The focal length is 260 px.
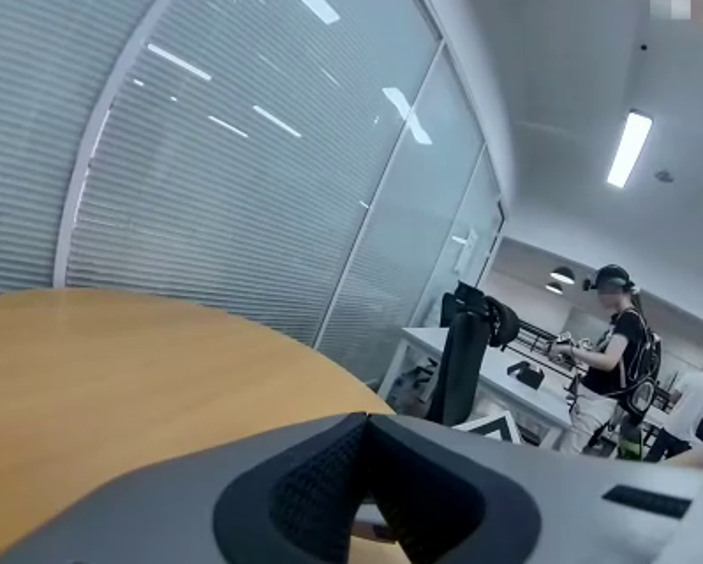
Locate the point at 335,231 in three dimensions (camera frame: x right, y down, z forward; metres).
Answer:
(-0.073, -0.230, 1.201)

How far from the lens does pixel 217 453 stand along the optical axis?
72 millimetres

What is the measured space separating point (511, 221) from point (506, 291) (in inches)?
74.14

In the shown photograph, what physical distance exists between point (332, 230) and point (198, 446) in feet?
3.253

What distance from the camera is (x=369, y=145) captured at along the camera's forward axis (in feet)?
3.695

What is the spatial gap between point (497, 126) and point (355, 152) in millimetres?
1877

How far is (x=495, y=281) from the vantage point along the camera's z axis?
16.408 ft

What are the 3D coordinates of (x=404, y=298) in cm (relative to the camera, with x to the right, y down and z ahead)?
(39.7, 12.6, 196.6)

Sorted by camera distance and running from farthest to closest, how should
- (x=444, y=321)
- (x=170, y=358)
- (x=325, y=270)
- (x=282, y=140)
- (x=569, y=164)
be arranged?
(x=569, y=164) > (x=444, y=321) > (x=325, y=270) > (x=282, y=140) > (x=170, y=358)

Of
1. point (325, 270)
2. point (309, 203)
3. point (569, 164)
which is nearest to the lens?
point (309, 203)

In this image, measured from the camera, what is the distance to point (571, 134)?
2.390m

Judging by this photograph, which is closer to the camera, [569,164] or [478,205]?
[478,205]

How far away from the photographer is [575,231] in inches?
119.88

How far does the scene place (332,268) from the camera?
1282 millimetres

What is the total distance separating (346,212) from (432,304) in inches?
63.19

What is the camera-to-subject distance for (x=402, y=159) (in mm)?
1321

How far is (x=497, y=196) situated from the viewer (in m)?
2.862

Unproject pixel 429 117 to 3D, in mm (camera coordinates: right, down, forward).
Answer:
(432, -946, 1343)

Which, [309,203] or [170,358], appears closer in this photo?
[170,358]

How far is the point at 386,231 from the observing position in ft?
4.848

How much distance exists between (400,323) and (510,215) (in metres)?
2.830

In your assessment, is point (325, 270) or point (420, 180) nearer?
point (325, 270)

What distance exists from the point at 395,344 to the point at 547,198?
10.589 ft
